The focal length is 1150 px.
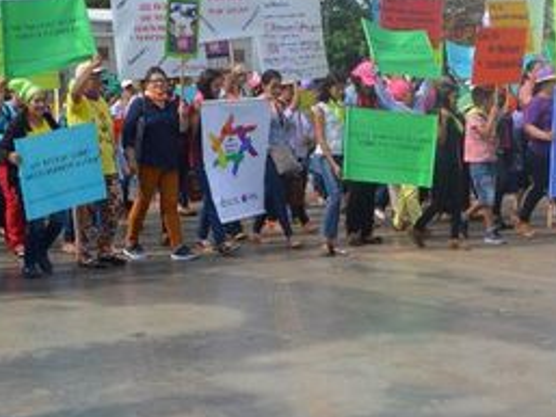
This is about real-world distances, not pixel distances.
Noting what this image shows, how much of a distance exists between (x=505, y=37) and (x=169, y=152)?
151 inches

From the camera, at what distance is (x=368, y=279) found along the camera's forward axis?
9.56 m

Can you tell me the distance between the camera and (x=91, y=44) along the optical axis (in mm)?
11081

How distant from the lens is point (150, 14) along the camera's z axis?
1407 centimetres

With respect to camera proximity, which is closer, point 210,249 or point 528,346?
point 528,346

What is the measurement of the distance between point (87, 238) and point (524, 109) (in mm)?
5025

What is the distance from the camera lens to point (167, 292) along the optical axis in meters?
9.12

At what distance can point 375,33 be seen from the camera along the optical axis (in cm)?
1281

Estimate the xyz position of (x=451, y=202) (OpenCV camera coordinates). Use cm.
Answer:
(170, -7, 1139)

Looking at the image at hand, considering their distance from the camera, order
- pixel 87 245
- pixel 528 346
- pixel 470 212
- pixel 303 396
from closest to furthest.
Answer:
pixel 303 396, pixel 528 346, pixel 87 245, pixel 470 212

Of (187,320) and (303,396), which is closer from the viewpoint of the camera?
(303,396)

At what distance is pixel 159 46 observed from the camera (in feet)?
45.9

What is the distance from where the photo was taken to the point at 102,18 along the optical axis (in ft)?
152

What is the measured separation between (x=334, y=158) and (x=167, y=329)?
454cm

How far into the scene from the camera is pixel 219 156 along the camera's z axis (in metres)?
11.4

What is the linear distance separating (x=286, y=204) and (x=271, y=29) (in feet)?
11.7

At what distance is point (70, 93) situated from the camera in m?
10.3

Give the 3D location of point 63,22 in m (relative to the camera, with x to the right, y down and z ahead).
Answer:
(-2.09, -1.81, 11.05)

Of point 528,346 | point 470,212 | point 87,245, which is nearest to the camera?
point 528,346

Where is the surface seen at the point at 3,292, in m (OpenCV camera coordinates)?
(-2.21, 0.68, 9.21)

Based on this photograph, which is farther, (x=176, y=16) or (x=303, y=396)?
(x=176, y=16)

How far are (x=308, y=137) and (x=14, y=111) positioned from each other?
11.0ft

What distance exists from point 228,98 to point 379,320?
4.46 metres
